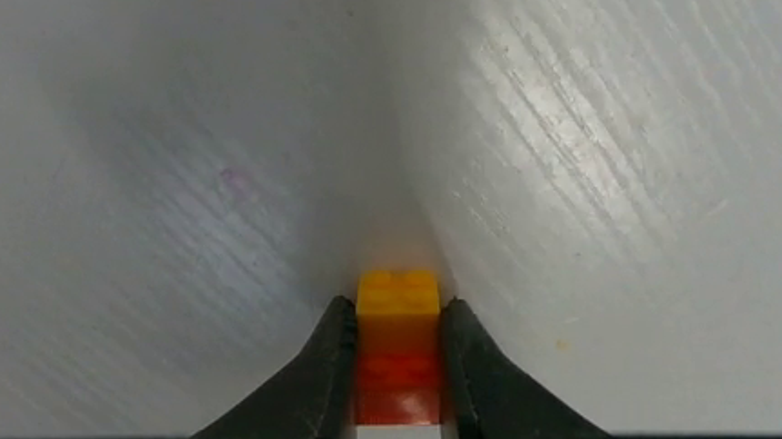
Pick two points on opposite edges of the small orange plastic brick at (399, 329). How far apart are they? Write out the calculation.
Physical size ≈ 2.9 cm
Edges: (399, 273), (399, 423)
Size in the image = 423 - 273 = 150 px
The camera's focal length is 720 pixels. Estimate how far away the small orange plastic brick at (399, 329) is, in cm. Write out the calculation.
Distance = focal length × physical size / size in the image = 720 × 2.9 / 150 = 13.9 cm
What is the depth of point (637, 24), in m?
0.131
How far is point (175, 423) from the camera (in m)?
0.162
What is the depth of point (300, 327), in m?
0.153
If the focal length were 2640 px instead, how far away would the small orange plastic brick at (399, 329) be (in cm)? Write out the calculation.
Distance = focal length × physical size / size in the image = 2640 × 2.9 / 150 = 51.0 cm
